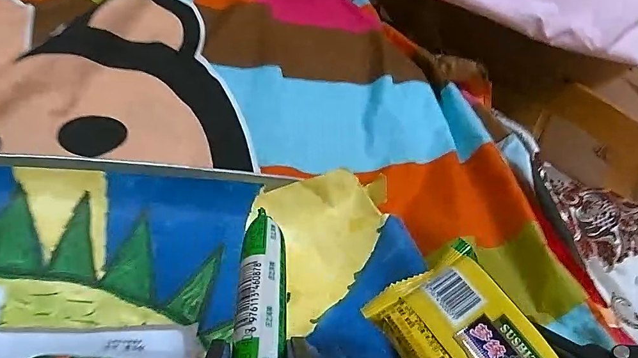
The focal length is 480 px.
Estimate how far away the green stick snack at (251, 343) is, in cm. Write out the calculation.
True span ≈ 1.5 cm
Opposite edges: (233, 343), (283, 345)
Apparent span = √((283 - 233)² + (345 - 343)²) = 50 px
Depth = focal length × true span / apparent span = 480 × 1.5 / 50 = 14.4 cm
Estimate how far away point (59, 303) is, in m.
0.217
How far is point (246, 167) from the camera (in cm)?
32.4
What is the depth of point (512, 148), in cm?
44.0
